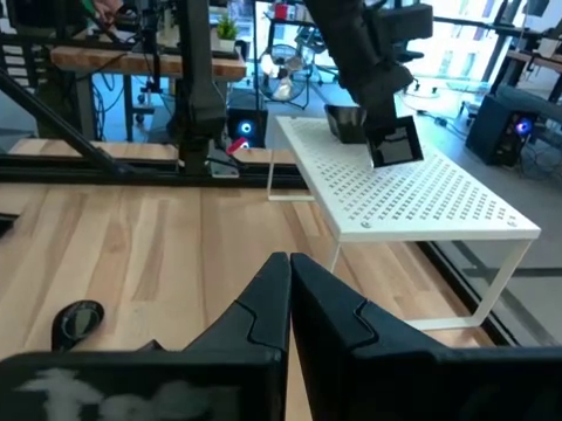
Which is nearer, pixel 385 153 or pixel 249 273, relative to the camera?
pixel 385 153

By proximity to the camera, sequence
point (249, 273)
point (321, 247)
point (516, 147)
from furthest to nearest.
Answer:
1. point (516, 147)
2. point (321, 247)
3. point (249, 273)

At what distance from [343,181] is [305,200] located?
0.850 feet

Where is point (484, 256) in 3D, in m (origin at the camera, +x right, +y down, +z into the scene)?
(1.111, 0.253, 2.136)

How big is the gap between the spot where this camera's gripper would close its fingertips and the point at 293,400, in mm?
314

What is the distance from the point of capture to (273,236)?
60.0 centimetres

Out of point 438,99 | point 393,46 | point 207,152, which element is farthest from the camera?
point 438,99

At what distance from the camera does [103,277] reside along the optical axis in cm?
47.3

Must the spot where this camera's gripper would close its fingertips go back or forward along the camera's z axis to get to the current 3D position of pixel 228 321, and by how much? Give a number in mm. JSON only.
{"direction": "back", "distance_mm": 43}

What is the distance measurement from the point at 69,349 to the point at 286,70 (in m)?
3.63

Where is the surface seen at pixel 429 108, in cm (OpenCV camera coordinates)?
(167.8, -116.5, 439.2)

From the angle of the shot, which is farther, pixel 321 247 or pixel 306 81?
pixel 306 81

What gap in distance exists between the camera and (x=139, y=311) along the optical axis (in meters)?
0.44

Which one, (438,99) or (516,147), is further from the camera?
(438,99)

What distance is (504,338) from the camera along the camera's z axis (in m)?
0.47

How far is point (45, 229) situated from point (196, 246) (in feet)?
0.72

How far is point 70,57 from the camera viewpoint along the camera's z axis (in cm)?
146.1

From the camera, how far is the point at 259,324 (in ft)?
0.21

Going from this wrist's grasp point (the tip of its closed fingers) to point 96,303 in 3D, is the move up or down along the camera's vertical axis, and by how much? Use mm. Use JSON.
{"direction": "down", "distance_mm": 89}

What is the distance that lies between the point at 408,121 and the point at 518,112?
3289 millimetres

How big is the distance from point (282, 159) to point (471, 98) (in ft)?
14.41

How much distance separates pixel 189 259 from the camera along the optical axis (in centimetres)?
52.9

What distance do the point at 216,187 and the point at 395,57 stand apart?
402 mm

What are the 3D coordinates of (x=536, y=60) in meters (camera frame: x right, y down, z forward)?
(2.123, -1.251, 3.234)

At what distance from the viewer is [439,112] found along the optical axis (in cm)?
429.0

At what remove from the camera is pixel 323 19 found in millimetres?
400

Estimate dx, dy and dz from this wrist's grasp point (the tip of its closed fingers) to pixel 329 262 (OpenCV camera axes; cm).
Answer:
(4.4, 3.5, 28.3)
